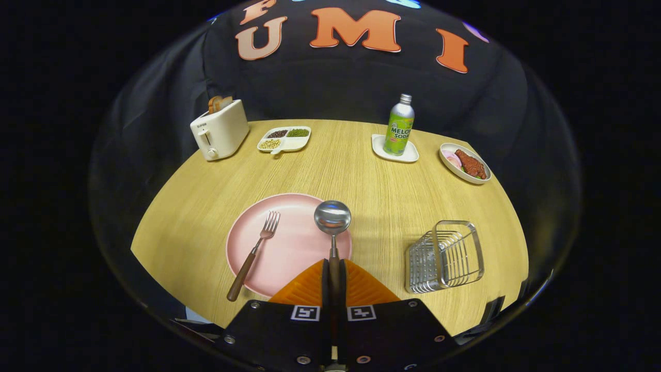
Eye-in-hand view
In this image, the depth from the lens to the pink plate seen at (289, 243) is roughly 25.4 cm.
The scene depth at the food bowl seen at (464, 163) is 39.7 cm.
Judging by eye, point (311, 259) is 23.5 cm from the camera.
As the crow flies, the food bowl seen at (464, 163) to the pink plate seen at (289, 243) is 52.8 cm.
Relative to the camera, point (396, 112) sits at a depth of 34.2 cm.
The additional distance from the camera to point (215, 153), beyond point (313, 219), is 10.7 cm.
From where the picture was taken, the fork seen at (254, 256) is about 20.9 cm away.
